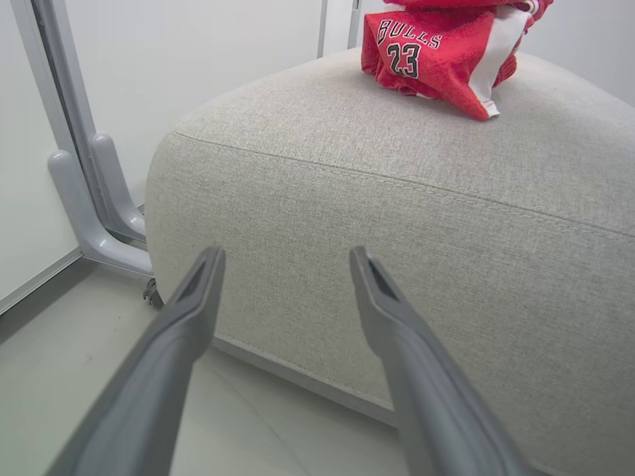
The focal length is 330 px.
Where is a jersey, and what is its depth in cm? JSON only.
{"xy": [426, 60], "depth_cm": 26.6}
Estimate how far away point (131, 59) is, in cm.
55.0
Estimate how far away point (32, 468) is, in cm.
35.1
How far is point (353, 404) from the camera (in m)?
0.35
